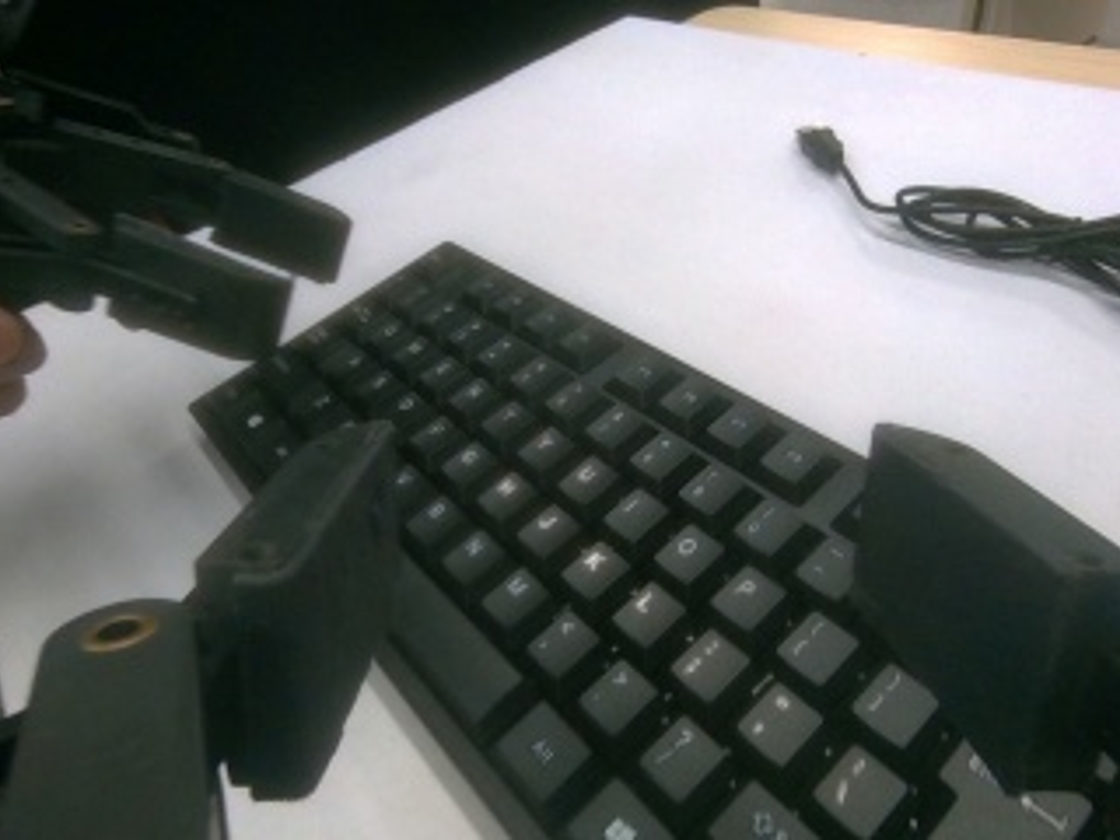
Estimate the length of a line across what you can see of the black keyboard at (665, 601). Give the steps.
True size ≈ 12.7 cm
Edge pixels: (456, 762), (856, 456)
Apparent size = sqrt((856 - 456)^2 + (762 - 456)^2) = 504 px
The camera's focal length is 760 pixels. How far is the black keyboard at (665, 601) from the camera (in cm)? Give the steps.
Depth = focal length * true size / apparent size = 760 * 12.7 / 504 = 19.2 cm
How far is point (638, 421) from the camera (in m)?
0.225
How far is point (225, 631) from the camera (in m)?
0.068
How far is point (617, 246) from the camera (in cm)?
33.7
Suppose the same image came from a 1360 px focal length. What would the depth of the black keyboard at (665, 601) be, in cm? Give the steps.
Depth = focal length * true size / apparent size = 1360 * 12.7 / 504 = 34.3 cm
